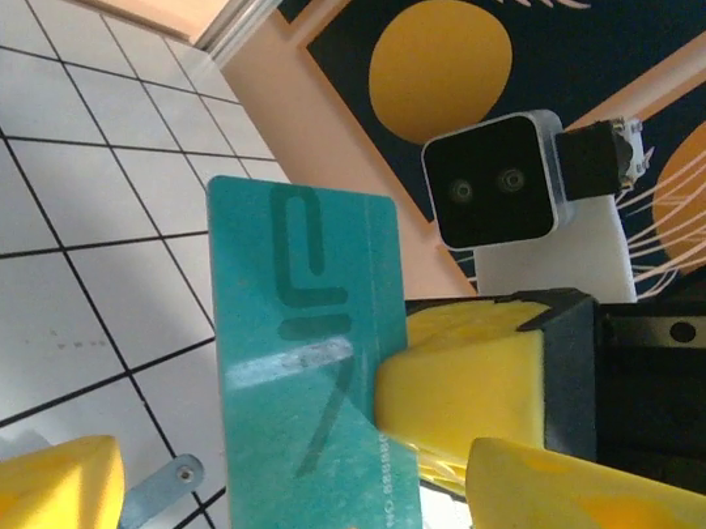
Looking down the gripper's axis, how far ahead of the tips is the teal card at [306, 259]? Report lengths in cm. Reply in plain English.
The gripper's remaining advance to be level with the teal card at [306, 259] is 2.4 centimetres.
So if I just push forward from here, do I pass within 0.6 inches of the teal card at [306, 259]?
No.
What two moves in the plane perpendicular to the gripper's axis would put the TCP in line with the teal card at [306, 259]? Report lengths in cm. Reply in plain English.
The in-plane displacement from the gripper axis to the teal card at [306, 259] amounts to 0.3 centimetres right and 3.0 centimetres up.
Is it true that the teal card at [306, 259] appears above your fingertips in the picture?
Yes.
